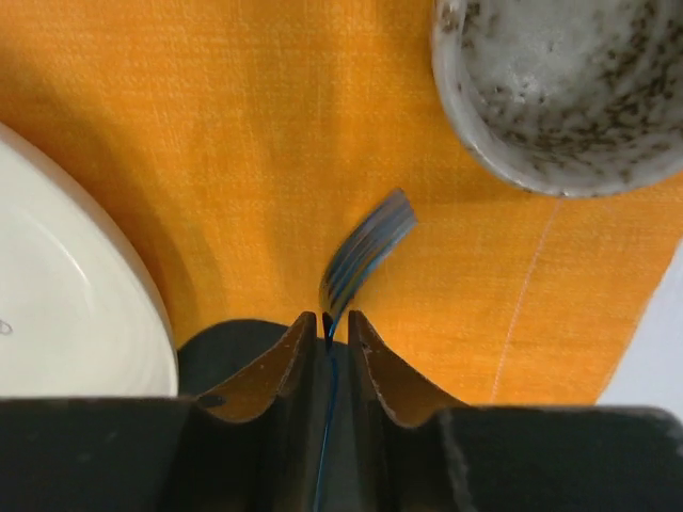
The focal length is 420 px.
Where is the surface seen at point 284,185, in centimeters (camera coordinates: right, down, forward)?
(-1.9, -2.5, 13.8)

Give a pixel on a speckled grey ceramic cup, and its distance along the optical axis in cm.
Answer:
[566,85], 11.6 cm

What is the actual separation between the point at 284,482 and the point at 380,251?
94 mm

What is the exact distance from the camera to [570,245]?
0.475 feet

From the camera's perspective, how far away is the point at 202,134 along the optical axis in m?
0.130

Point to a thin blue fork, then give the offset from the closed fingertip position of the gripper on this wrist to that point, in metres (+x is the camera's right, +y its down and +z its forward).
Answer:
(367, 251), offset (0.013, -0.023, -0.003)

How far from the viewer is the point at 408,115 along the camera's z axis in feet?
0.409

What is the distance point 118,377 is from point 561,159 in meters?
0.189

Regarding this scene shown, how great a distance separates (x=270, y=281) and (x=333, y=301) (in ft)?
0.082

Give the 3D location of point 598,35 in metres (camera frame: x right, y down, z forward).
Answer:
(0.068, -0.059, 0.109)

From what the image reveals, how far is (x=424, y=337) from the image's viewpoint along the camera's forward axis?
16.9cm

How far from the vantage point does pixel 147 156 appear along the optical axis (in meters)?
0.134

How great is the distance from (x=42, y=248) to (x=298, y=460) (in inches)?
5.14

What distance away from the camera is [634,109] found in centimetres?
10.9

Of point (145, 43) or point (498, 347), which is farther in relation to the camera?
point (498, 347)

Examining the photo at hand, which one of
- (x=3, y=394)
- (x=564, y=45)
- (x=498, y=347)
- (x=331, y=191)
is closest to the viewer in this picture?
(x=564, y=45)

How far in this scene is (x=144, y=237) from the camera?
0.150 m

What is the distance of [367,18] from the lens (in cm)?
11.2

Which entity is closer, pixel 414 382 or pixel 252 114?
pixel 414 382
